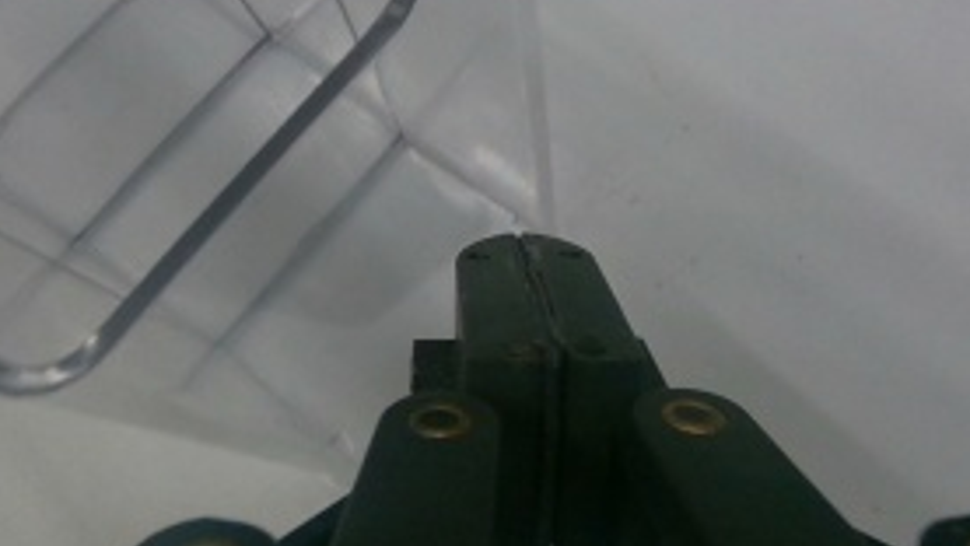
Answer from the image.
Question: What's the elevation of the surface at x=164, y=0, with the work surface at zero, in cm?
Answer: 0.0

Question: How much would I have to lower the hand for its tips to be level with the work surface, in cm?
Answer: 2.7

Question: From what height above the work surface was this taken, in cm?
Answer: 13.3

